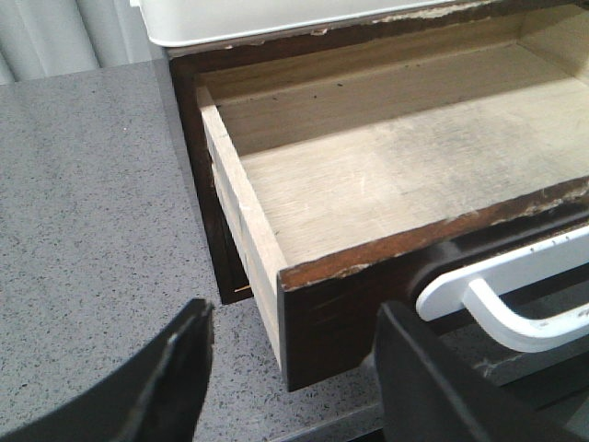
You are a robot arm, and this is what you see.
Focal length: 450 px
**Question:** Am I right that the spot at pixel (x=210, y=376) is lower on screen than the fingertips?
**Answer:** yes

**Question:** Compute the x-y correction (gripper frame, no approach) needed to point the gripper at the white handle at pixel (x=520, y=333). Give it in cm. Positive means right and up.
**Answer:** 8, -3

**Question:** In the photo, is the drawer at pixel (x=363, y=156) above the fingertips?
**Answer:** yes

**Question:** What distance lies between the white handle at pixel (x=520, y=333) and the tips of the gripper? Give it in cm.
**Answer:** 10

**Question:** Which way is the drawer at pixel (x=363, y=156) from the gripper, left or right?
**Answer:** right

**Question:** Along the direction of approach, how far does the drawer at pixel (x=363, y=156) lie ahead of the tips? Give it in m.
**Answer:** 0.21

